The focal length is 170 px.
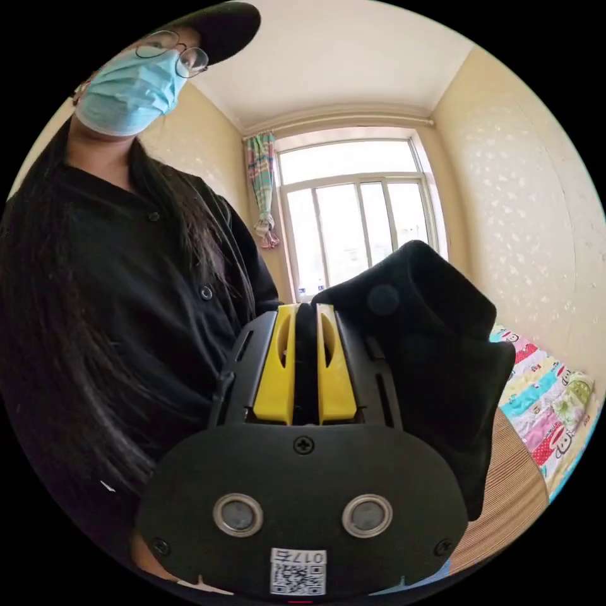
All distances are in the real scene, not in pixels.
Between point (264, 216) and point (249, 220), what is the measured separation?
0.702ft

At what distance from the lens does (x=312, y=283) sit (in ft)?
6.37

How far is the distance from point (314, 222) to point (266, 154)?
0.92m

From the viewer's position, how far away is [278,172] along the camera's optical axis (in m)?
1.72

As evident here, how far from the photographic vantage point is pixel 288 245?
1.85 metres

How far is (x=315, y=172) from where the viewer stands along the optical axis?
66.43 inches

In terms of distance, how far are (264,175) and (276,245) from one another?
0.74m

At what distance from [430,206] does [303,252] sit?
5.343 feet

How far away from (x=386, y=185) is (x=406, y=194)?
279 mm

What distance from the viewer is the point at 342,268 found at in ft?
6.17

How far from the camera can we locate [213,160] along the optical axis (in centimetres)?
102.4

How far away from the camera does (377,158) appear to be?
1528mm

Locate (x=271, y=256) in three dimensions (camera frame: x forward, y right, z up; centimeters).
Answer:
(179.9, -32.8, 55.7)

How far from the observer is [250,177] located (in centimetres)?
150.4

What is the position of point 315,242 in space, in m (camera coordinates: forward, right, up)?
(1.854, 0.146, 0.731)

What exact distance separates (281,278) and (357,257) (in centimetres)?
86.0

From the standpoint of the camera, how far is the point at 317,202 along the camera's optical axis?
1.75 metres

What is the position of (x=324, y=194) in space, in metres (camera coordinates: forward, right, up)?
(1.731, 0.256, 1.285)
